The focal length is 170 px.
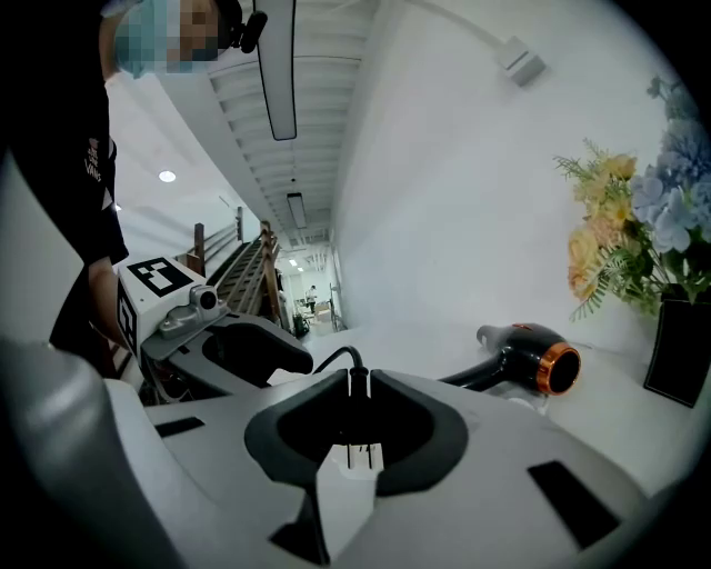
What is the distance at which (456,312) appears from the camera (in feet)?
1.713

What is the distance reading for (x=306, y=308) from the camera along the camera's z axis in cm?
441.4

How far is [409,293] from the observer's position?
2.773ft

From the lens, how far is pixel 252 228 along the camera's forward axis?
433.1cm

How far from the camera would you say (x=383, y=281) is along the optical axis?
1187 mm

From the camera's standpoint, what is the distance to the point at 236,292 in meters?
1.491

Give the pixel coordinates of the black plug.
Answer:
(356, 383)

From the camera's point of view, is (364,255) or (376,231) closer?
(376,231)

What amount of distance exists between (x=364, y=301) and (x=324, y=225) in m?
2.717

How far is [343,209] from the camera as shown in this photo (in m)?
2.081

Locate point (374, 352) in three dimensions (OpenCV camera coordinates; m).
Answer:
(0.053, 0.197, 0.464)

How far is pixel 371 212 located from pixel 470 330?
103.5 cm

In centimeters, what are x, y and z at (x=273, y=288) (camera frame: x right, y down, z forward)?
(-146.3, 5.8, 277.6)

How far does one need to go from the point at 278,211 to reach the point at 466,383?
12.027 ft

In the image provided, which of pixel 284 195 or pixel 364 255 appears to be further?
pixel 284 195

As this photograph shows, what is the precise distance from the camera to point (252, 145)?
1.343m

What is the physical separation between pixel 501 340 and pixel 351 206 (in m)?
1.793

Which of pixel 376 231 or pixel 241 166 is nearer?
pixel 376 231
